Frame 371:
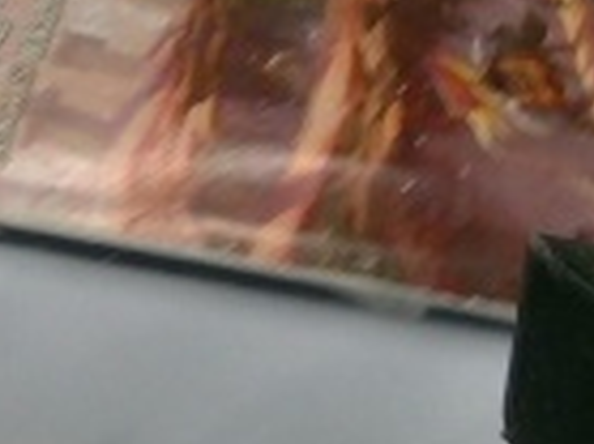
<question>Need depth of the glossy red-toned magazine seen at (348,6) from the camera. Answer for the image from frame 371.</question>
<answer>0.177 m</answer>
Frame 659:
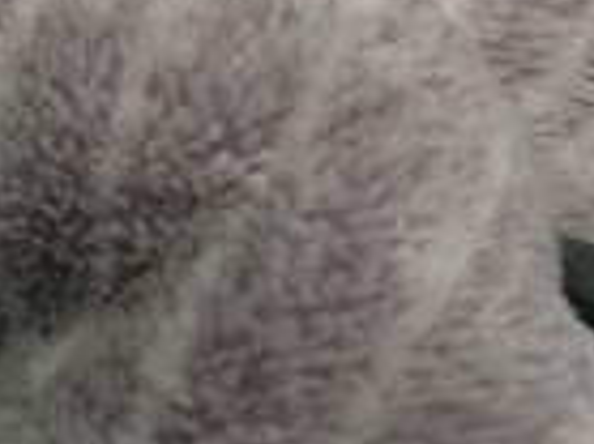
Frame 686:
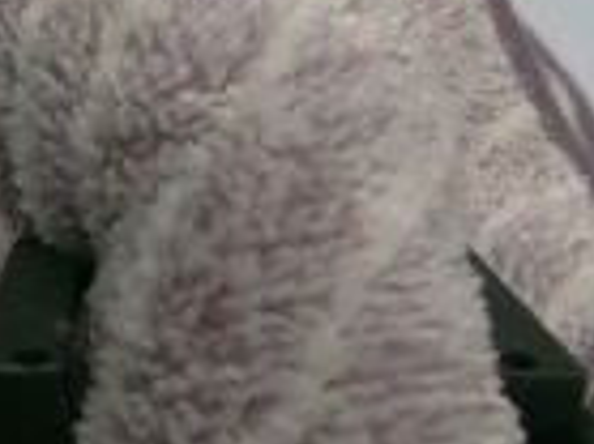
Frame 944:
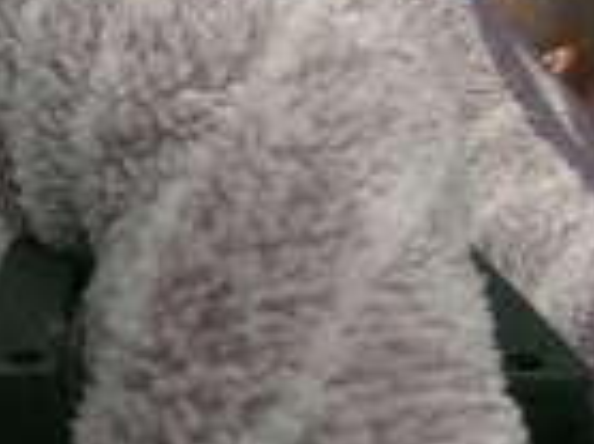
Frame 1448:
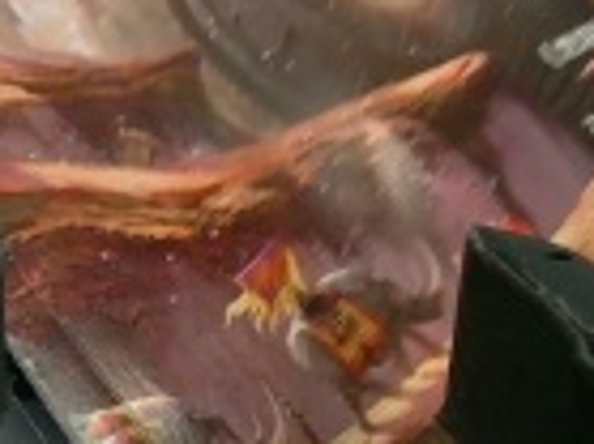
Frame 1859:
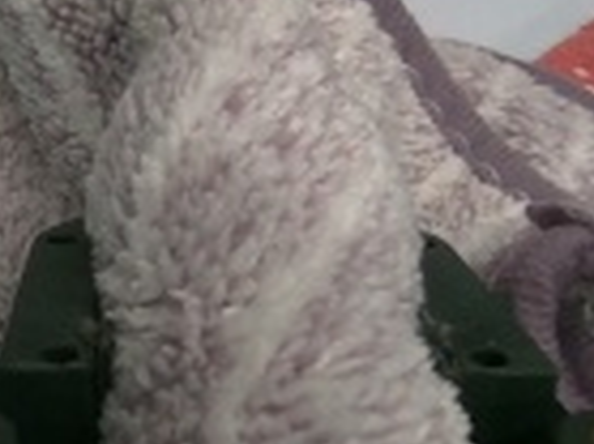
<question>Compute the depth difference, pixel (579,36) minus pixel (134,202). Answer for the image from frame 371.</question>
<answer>0.046 m</answer>
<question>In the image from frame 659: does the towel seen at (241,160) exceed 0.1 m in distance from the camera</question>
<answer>no</answer>
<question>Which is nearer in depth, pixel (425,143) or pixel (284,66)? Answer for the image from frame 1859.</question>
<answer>pixel (284,66)</answer>
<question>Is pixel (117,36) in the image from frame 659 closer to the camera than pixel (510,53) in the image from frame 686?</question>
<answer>yes</answer>
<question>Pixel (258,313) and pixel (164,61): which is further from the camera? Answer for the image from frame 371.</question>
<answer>pixel (164,61)</answer>
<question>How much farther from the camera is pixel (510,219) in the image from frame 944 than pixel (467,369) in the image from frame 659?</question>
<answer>0.038 m</answer>
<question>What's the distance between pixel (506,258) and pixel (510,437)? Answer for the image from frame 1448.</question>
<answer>0.017 m</answer>
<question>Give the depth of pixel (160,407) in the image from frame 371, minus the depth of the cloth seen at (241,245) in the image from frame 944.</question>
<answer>0.058 m</answer>
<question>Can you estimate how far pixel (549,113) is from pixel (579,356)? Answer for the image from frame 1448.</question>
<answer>0.115 m</answer>
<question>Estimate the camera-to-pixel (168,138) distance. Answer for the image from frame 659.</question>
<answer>0.071 m</answer>
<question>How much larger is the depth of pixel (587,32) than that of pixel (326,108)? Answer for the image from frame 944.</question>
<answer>0.121 m</answer>
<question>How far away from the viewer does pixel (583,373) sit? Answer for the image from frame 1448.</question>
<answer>0.080 m</answer>
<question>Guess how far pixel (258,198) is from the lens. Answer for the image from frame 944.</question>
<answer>0.069 m</answer>
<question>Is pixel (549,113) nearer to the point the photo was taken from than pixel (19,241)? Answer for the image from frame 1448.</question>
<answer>no</answer>
